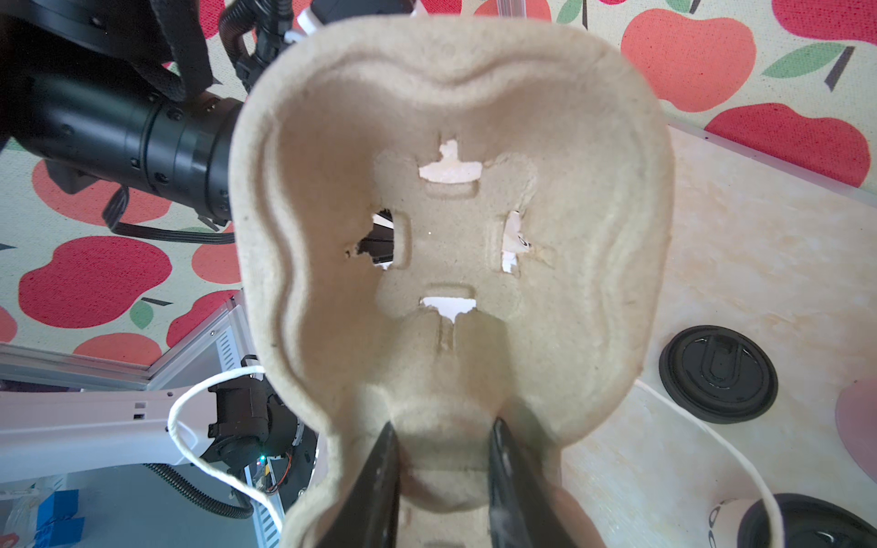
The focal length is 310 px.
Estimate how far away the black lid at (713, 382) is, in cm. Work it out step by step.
Actual size: about 8.9 cm
Edges: (692, 414), (745, 337)
Size in pixels = sqrt((745 - 692)^2 + (414 - 337)^2) = 93 px
Depth = focal length * actual size / size in pixels = 310 * 8.9 / 93 = 29.7 cm
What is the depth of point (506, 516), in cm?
6.0
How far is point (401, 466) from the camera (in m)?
0.089
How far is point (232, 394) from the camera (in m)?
0.369
